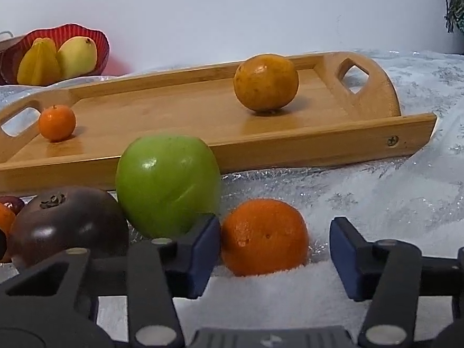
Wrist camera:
- If someone meant to list the dull orange seen at [266, 83] and the green apple from right to left but mistakenly went left to right, which would they name first, the dull orange seen at [266, 83] or the green apple?
- The green apple
- After exchanging the positions of the small tangerine seen at [57, 123] and the green apple, would the camera see the green apple as the more distant of the two?
- Yes
- If tape were laid horizontally from the left edge of the picture, which would it reach only using more tape, the dull orange seen at [266, 83] or the small tangerine seen at [57, 123]?
- The dull orange
- Pushing the small tangerine seen at [57, 123] from its right side in the image, would it travel toward the edge or the middle of the photo?
- The edge
- Reading the image line by line, starting at the top like a page of text, which of the green apple or the small tangerine seen at [57, 123] comes earlier?
- The small tangerine
- A crop window starts centred on the image; to bring it closer to the dark purple fruit seen at [69, 227], should it slide right or left?
- Left
